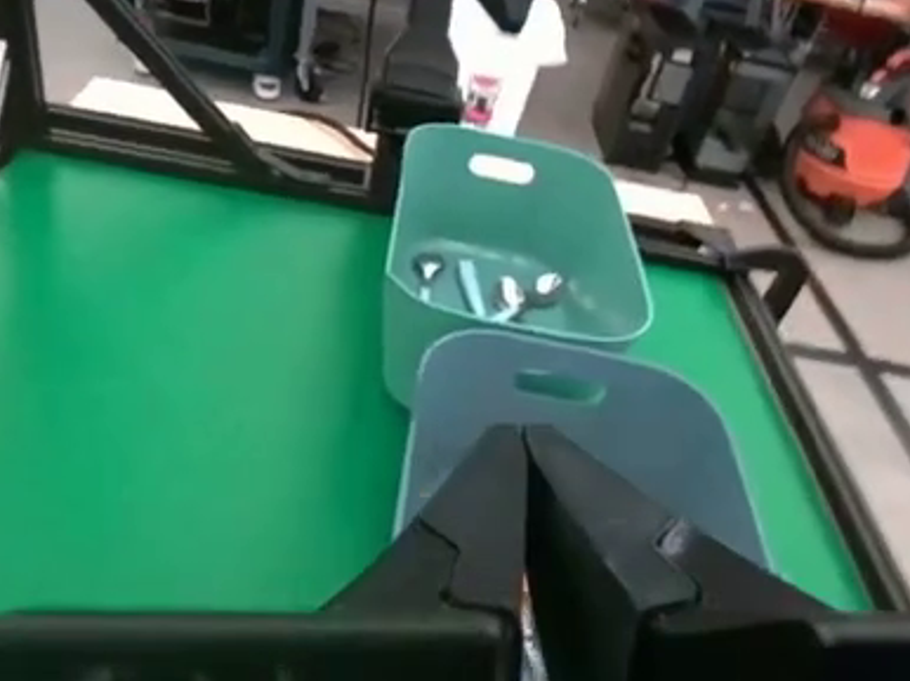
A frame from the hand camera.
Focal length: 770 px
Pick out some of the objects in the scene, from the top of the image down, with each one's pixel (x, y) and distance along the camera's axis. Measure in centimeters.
1. green plastic bin: [524, 208]; 70.3 cm
2. metal spoon: [427, 267]; 69.5 cm
3. metal spoon: [515, 300]; 68.4 cm
4. gray plastic bin: [656, 430]; 47.7 cm

